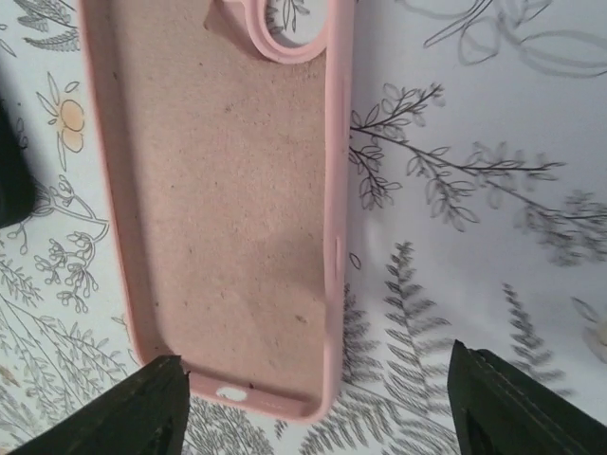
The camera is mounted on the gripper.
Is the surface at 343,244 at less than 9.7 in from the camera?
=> yes
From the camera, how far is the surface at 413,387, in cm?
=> About 12.2 cm from the camera.
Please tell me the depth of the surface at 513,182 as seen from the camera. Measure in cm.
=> About 9.6 cm from the camera.
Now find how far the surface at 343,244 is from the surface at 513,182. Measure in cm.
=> It's about 4.5 cm.
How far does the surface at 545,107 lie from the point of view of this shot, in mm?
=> 89 mm, roughly.
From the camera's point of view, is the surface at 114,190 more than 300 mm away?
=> no
